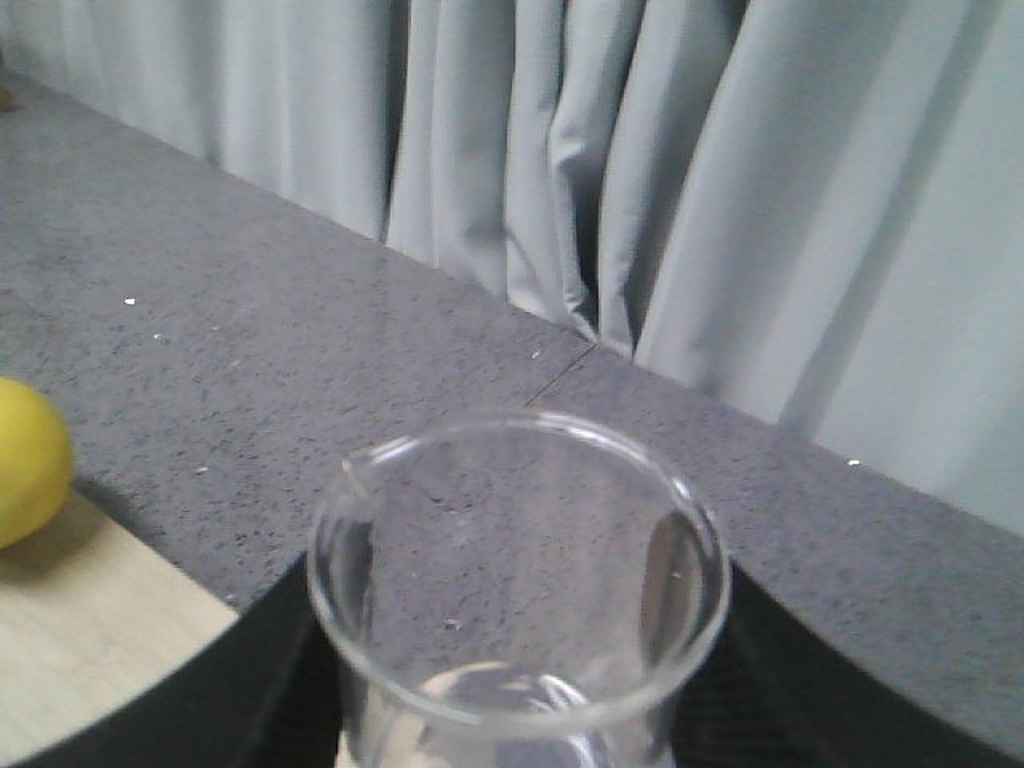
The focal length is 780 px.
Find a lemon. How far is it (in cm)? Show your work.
Position in the image: (34, 432)
Edges: (36, 392), (36, 530)
Size in the image = 530 - 392 = 138 px
Actual size ≈ 5.3 cm
Depth = focal length * actual size / size in the image = 780 * 5.3 / 138 = 30.0 cm
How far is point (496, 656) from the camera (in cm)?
13.3
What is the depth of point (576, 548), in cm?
11.9
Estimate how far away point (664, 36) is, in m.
0.438
